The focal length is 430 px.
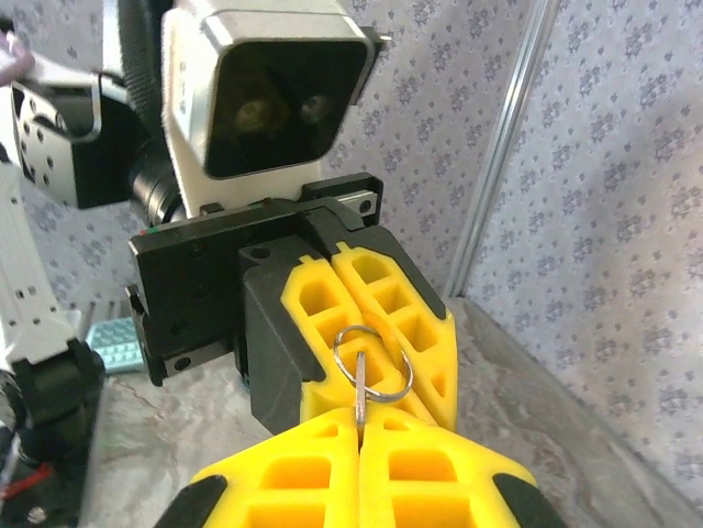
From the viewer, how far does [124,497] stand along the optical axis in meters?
0.460

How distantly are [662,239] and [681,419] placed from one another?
0.848 ft

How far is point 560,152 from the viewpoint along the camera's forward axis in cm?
78.2

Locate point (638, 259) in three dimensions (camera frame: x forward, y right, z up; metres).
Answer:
(0.657, 0.442, 0.008)

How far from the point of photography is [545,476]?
1.893 feet

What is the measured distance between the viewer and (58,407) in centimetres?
43.0

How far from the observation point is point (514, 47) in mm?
817

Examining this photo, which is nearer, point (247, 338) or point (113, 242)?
point (247, 338)

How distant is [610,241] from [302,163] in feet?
2.337

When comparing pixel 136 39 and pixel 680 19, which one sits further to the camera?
pixel 680 19

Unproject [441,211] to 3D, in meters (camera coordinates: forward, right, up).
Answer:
(0.939, 0.193, 0.115)

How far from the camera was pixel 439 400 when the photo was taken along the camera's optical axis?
111 millimetres

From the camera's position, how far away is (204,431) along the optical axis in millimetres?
552

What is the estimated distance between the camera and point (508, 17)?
783 millimetres

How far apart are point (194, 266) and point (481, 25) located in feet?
2.711

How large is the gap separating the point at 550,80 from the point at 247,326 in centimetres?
86.3

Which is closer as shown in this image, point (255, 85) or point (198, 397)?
point (255, 85)

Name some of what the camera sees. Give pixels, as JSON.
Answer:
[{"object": "silvery key", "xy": [359, 387]}, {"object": "keyring", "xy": [374, 361]}]
